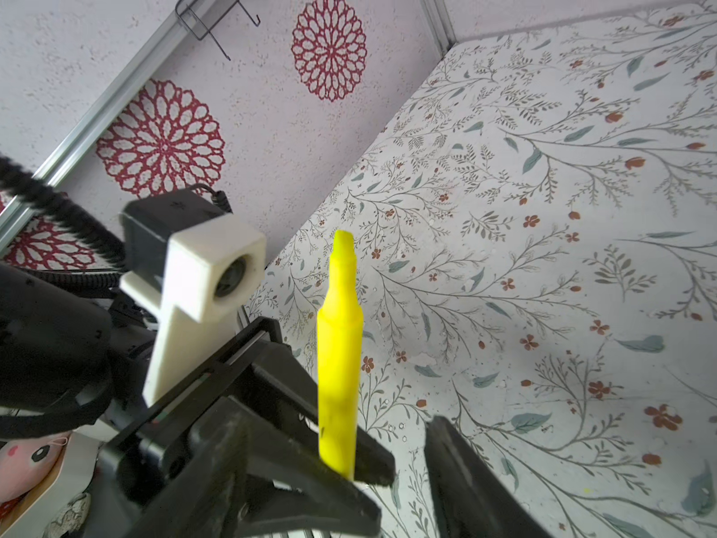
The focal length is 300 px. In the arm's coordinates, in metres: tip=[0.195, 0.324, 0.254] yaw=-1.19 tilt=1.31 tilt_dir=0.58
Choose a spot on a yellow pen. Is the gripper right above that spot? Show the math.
Yellow pen: pixel (337, 364)
Spot straight below the gripper: (519, 514)
Gap right in the picture ≈ 0.008 m (measured in the arm's xy plane; from this camera angle, the point appears left of the landing spot)
Gap up in the picture ≈ 0.016 m
Picture right, in the arm's axes = (cos(yaw), sin(yaw)) = (cos(-1.19), sin(-1.19)) = (0.372, -0.928)
Picture up, in the arm's axes = (-sin(yaw), cos(yaw)) = (0.928, 0.372)
Move = gap right × picture right + gap up × picture up = 0.008 × (0.372, -0.928) + 0.016 × (0.928, 0.372) = (0.018, -0.001) m
New position = tip + move = (0.195, 0.324) + (0.018, -0.001) = (0.213, 0.323) m
Distance to move = √(0.018² + (-0.001)²) = 0.018 m
Lined up (within 0.02 m)? 0.018 < 0.02, so yes
